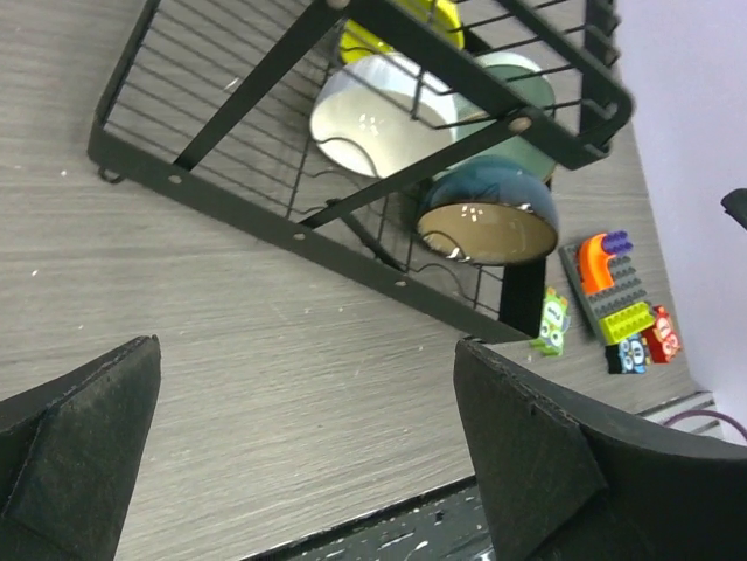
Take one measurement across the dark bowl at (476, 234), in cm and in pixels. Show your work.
Physical size: about 10.9 cm
Edges: (419, 210), (556, 210)
Size in the image = 556 - 419 = 137 px
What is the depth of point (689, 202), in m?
0.744
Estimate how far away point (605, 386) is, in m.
0.623
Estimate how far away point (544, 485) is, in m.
0.089
